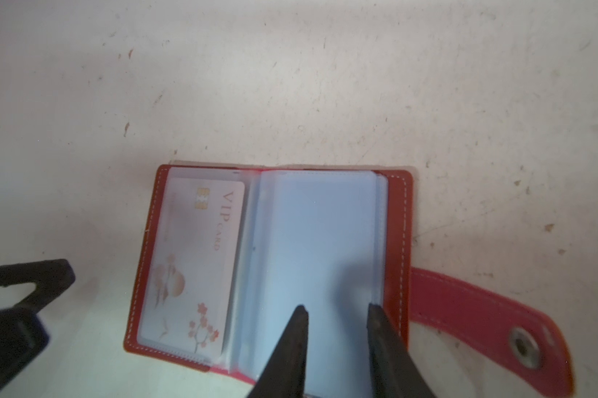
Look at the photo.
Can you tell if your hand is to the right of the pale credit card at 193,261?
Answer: Yes.
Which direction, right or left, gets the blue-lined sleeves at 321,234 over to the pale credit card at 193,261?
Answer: Left.
